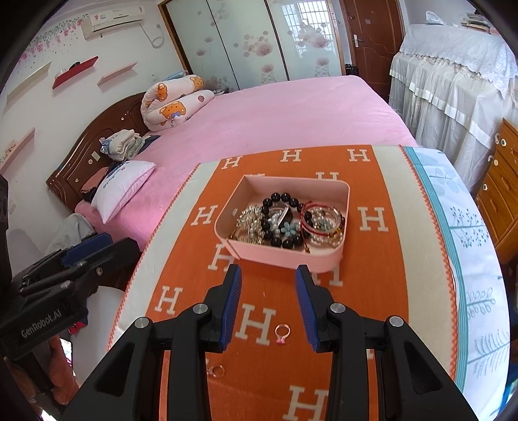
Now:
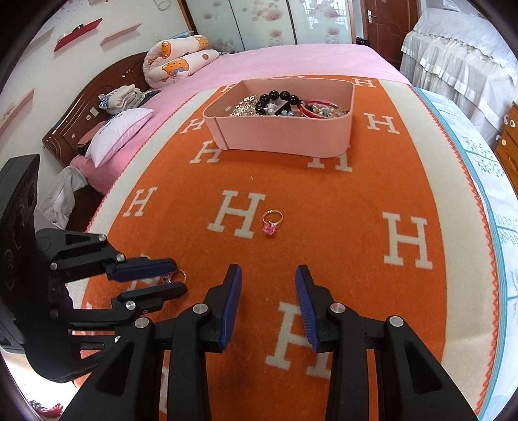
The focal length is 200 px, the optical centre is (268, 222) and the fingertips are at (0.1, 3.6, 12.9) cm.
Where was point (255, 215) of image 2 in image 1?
[270, 328]
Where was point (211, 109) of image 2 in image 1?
[221, 221]
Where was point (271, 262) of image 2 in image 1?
[283, 362]
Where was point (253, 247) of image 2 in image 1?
[270, 352]
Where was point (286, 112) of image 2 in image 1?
[288, 225]
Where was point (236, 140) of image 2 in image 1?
[246, 254]
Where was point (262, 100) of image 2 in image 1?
[265, 206]
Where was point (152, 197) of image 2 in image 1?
[180, 298]
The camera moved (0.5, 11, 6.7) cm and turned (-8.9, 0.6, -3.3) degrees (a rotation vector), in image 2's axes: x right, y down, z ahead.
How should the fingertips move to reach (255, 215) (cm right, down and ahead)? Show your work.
Same point in image 1: (270, 328)
Lens distortion: too large to triangulate
Depth ≈ 19.4 cm
Right of the camera = (x - centre x) * depth / focal length = (255 - 268) * 19.4 / 200 = -1.3 cm
Down from the camera = (y - centre y) * depth / focal length = (215 - 222) * 19.4 / 200 = -0.7 cm
From the fingertips = (right, down, depth) - fingertips = (-1.3, -0.7, 19.4) - (0.1, 3.6, 12.9) = (-1.4, -4.3, 6.5) cm
Between the fingers? no
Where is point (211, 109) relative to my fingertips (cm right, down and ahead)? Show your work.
Same point in image 1: (221, 221)
Lens distortion: too large to triangulate
Depth ≈ 25.5 cm
Right of the camera ≈ -8.5 cm
Down from the camera ≈ -16.9 cm
From the fingertips = (right, down, depth) - fingertips = (-8.5, -16.9, 25.5) - (0.1, 3.6, 12.9) = (-8.6, -20.5, 12.6) cm
Between the fingers? no
